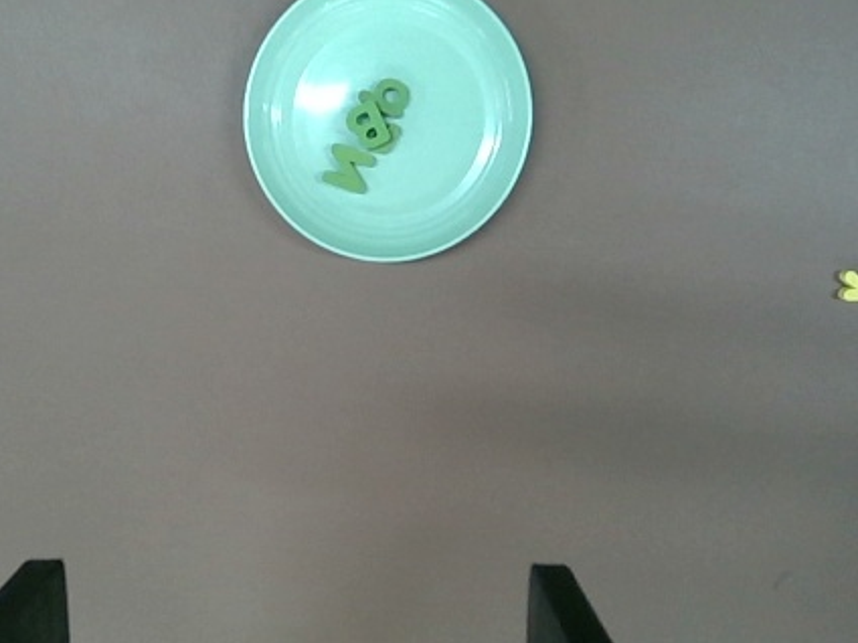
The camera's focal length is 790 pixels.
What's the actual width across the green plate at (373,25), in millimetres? 199
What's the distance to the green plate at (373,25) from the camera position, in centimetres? 54.9
